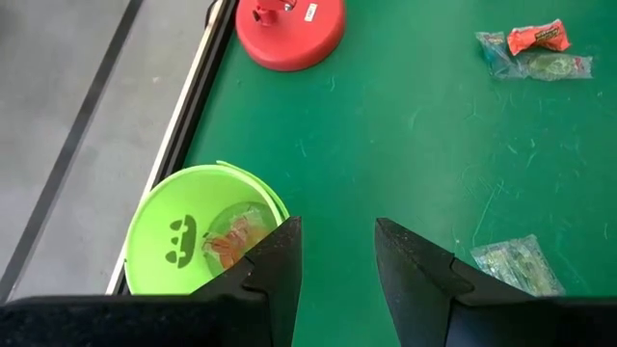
(1) how far r the fingers from the orange-wrapped candy
A rough figure will do. Reply in plain English.
Solution: The Euclidean distance from the gripper fingertips to the orange-wrapped candy is 404 millimetres.
(2) sideways and vertical correction to aim the gripper at the lime-green cup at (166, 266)? A rough figure will do. Reply in plain English.
Solution: The end effector points straight at the lime-green cup after shifting 158 millimetres to the left and 138 millimetres down.
(3) How far in front of the end effector tip, along its axis, is the lime-green cup? A rough figure will do. Reply in plain English.
Solution: The forward offset of the lime-green cup from the gripper's fingertips along the gripper's axis is 168 millimetres.
